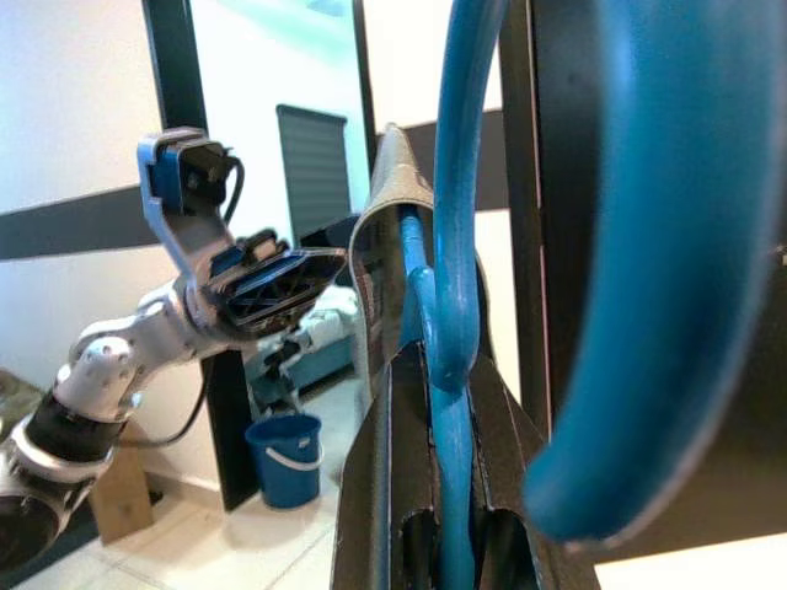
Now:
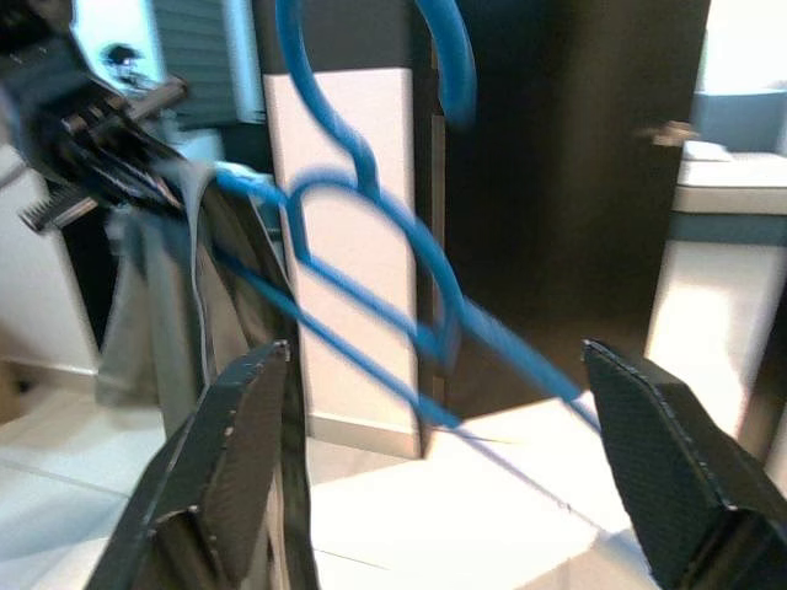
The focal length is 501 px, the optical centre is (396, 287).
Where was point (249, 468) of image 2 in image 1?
on the gripper
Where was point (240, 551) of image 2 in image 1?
on the gripper
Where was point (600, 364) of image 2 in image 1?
on the gripper
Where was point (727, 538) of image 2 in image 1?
on the gripper
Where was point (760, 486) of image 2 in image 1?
on the gripper
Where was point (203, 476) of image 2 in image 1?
on the gripper
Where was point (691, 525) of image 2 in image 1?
on the gripper
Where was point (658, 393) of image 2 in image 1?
on the gripper
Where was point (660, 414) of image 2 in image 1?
on the gripper
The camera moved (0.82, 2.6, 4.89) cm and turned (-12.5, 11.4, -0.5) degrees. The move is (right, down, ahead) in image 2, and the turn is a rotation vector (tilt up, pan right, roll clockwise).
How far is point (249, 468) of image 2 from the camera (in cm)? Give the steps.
In image 1: it moves with the camera, so can't triangulate
Estimated depth: about 8.0 cm
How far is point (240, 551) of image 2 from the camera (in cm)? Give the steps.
In image 1: it moves with the camera, so can't triangulate
Estimated depth: about 7.5 cm
